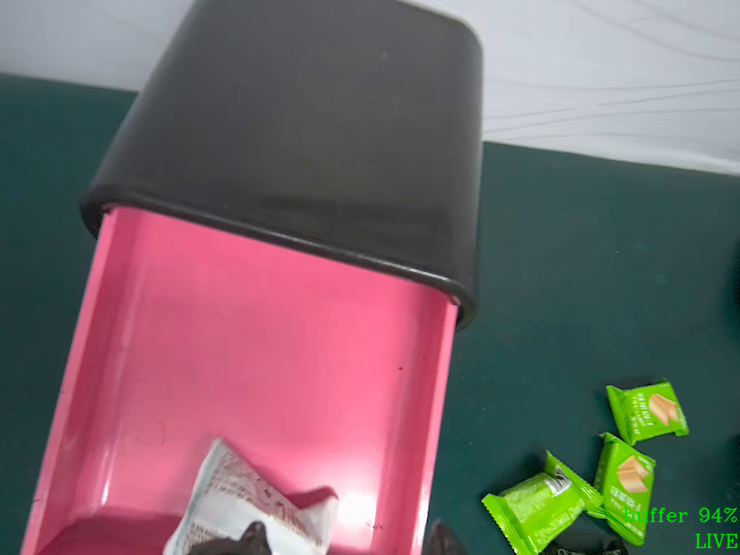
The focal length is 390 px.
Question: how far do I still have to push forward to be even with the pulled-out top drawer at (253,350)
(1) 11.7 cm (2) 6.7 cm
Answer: 1

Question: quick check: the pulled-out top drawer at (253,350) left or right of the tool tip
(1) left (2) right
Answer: 1

